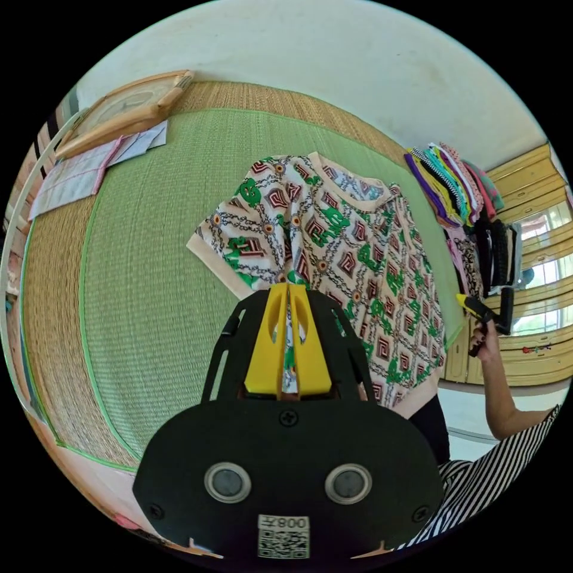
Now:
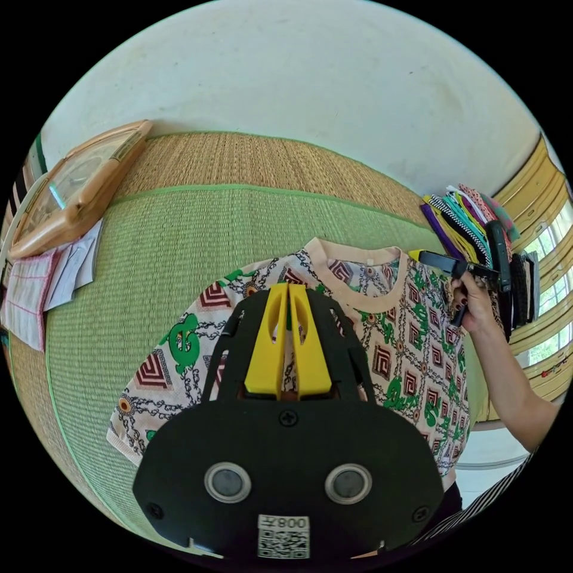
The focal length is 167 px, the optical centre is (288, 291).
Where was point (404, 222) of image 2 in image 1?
[382, 157]
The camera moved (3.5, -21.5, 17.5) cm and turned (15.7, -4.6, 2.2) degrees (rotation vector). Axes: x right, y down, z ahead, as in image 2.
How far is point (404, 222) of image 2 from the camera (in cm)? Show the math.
Same point in image 1: (382, 157)
Lens distortion: too large to triangulate
Depth by eye ≈ 51.1 cm
